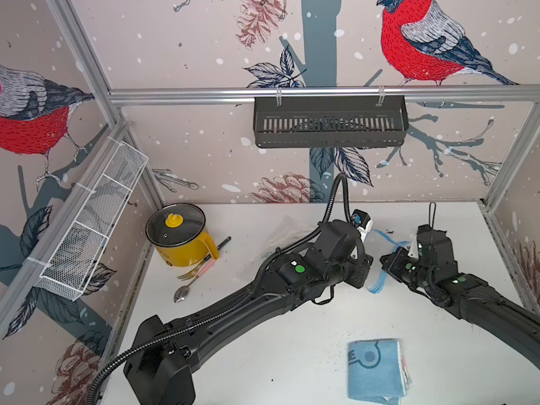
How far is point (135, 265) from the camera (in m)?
1.124
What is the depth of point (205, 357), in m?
0.456
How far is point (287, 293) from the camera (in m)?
0.527
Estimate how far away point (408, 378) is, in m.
0.847
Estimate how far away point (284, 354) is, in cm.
89.3
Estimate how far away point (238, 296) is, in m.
0.503
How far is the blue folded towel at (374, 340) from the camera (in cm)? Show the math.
True span ≈ 12.8 cm
Edges: (348, 341), (399, 340)
Span in pixels = √((399 − 348)² + (341 − 340)²) = 51 px
Focal length ≈ 350 px
Depth = focal length × true span / span in pixels = 350 × 12.8 / 51 = 87.8 cm
